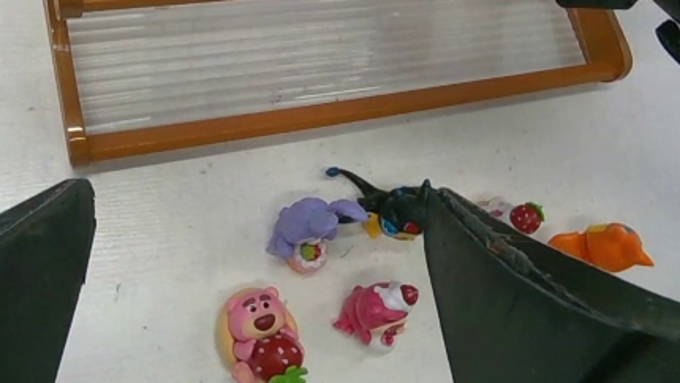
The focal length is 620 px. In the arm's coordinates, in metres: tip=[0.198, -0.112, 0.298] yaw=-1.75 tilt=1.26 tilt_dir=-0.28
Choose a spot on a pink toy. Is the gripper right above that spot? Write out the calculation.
Pink toy: pixel (374, 310)
Going straight down, the gripper lands at: (136, 298)
Gap right in the image: about 0.146 m
Gap up in the image: about -0.005 m
Image right, in the arm's axes = (cos(yaw), sin(yaw)) = (cos(-1.75), sin(-1.75)) = (-0.178, -0.984)
Image up, in the arm's axes = (-sin(yaw), cos(yaw)) = (0.984, -0.178)
Move = gap right * image right + gap up * image up = 0.146 * (-0.178, -0.984) + (-0.005) * (0.984, -0.178) = (-0.031, -0.143) m
Target = tip + move = (0.198, -0.112) + (-0.031, -0.143) = (0.167, -0.255) m
Length of the move = sqrt((-0.031)^2 + (-0.143)^2) = 0.146 m
Lined up (within 0.02 m)? 0.146 >= 0.02, so no
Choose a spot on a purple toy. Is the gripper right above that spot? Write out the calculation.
Purple toy: pixel (307, 223)
Going straight down, the gripper lands at: (136, 298)
Gap right in the image: about 0.098 m
Gap up in the image: about 0.046 m
Image right, in the arm's axes = (cos(yaw), sin(yaw)) = (cos(-1.75), sin(-1.75)) = (-0.178, -0.984)
Image up, in the arm's axes = (-sin(yaw), cos(yaw)) = (0.984, -0.178)
Move = gap right * image right + gap up * image up = 0.098 * (-0.178, -0.984) + 0.046 * (0.984, -0.178) = (0.028, -0.105) m
Target = tip + move = (0.198, -0.112) + (0.028, -0.105) = (0.226, -0.217) m
Length of the move = sqrt(0.028^2 + (-0.105)^2) = 0.109 m
Lined up (within 0.02 m)? 0.109 >= 0.02, so no
